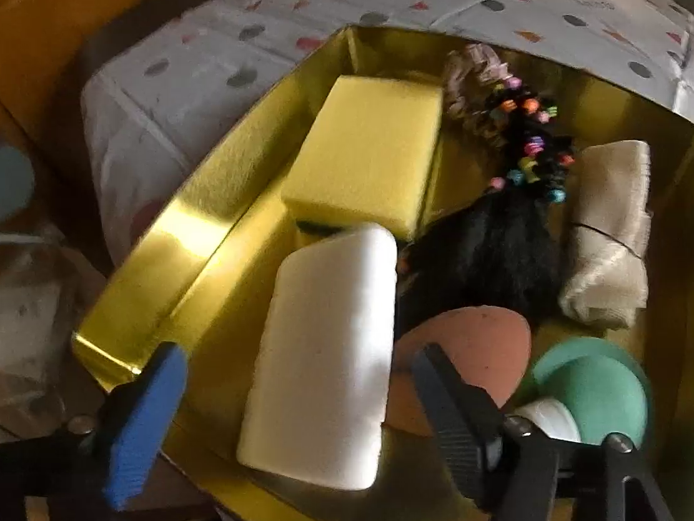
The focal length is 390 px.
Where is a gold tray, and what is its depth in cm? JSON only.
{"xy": [150, 257], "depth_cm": 17.7}
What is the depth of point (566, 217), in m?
0.165
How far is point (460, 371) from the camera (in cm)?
11.9
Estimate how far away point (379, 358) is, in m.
0.129
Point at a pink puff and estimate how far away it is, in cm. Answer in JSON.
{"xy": [471, 342], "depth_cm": 12.5}
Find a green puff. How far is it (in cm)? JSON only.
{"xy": [601, 393], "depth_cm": 10.5}
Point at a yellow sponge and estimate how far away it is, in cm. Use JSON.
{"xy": [373, 147], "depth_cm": 19.7}
